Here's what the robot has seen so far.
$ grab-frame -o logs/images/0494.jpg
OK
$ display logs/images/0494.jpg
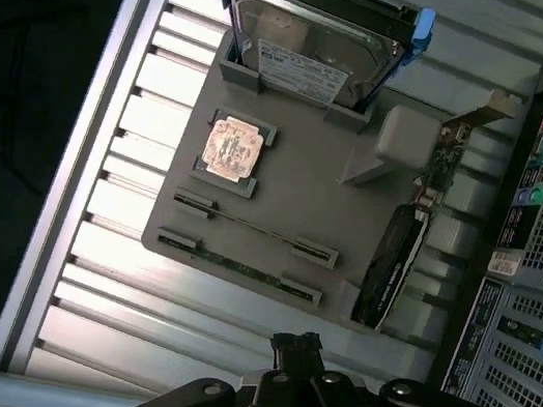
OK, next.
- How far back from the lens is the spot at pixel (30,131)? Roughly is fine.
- 115 centimeters
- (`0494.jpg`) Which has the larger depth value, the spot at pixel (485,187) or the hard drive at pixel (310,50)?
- The spot at pixel (485,187)
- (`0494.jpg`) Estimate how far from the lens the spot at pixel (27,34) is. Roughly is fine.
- 116 centimeters
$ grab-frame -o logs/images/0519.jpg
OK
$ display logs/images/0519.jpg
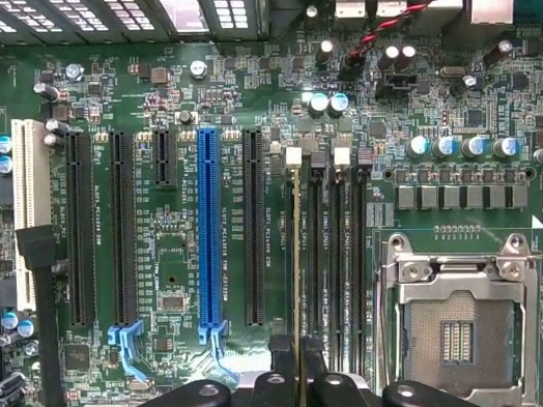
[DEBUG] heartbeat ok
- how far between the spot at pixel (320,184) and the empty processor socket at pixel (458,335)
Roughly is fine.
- 10 centimeters
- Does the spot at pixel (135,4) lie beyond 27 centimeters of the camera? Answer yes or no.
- No
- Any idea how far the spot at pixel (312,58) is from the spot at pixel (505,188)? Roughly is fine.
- 11 centimeters
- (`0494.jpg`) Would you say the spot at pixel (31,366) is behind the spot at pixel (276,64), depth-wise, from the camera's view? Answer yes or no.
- Yes
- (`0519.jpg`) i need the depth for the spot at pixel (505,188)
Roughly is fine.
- 19 centimeters
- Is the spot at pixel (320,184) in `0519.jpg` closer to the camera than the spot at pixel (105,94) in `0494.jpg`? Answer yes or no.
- Yes
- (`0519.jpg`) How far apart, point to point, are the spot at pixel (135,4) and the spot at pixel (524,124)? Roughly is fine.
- 18 centimeters
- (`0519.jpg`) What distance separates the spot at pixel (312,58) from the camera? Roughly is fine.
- 19 centimeters
